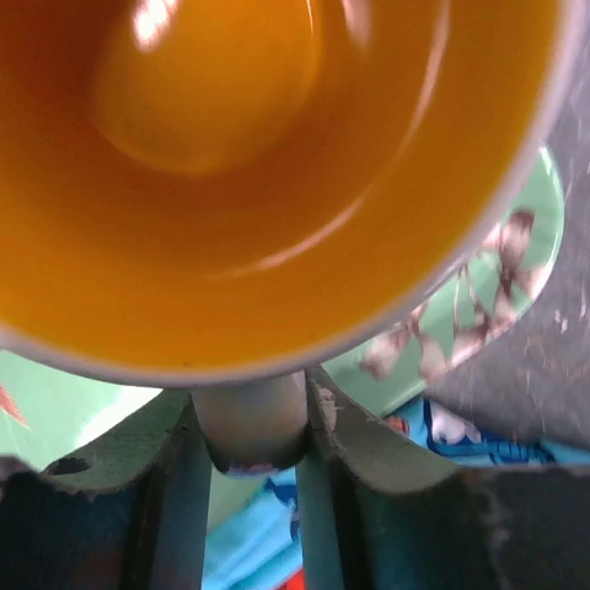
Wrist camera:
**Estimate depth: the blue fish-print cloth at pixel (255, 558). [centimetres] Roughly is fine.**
18 cm

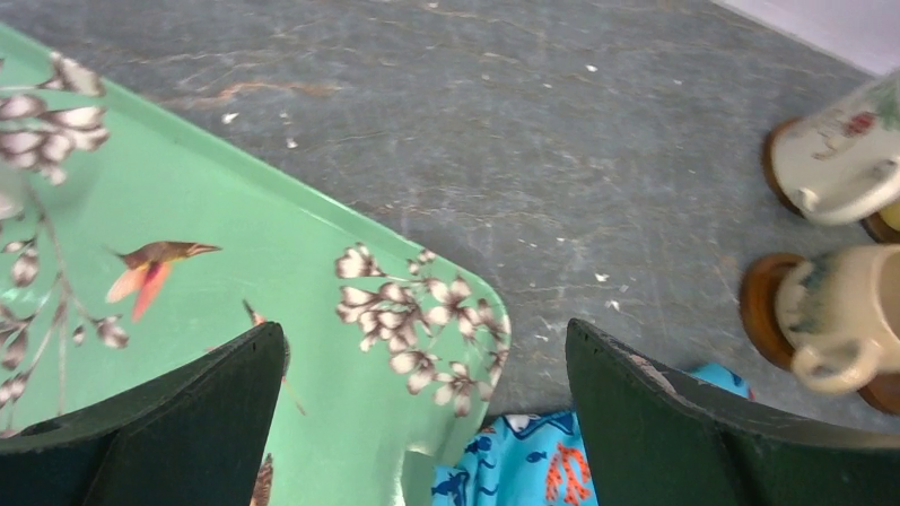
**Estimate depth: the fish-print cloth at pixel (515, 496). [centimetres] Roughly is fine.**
31 cm

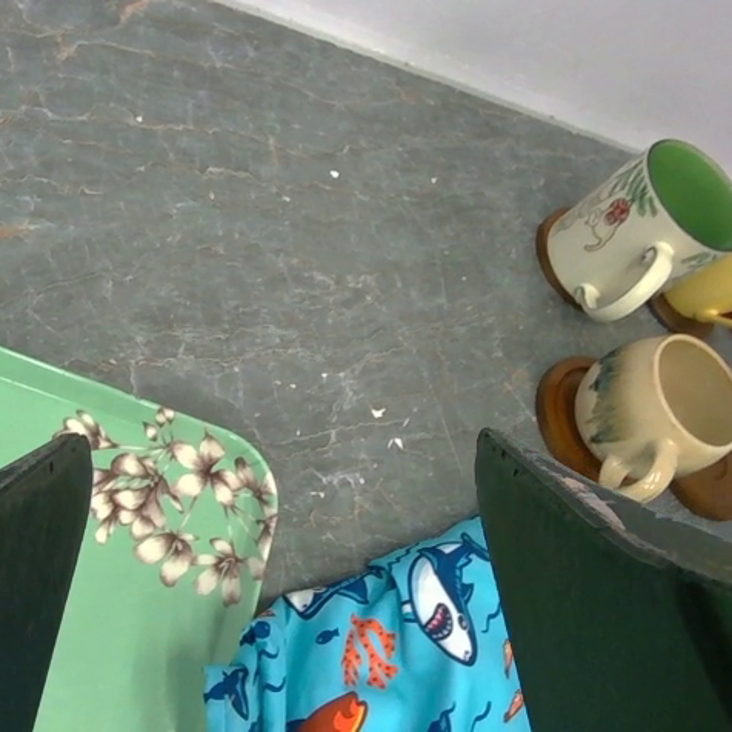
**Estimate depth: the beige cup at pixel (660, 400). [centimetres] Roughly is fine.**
44 cm

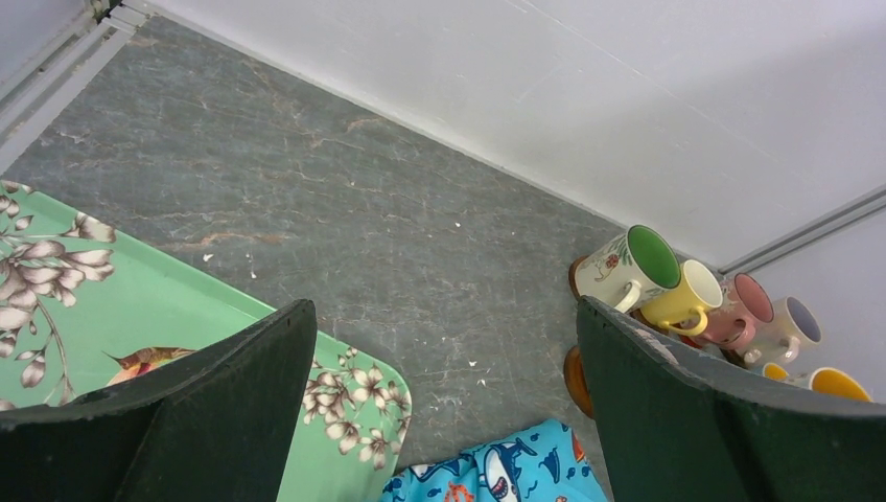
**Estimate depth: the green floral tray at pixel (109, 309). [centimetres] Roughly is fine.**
39 cm

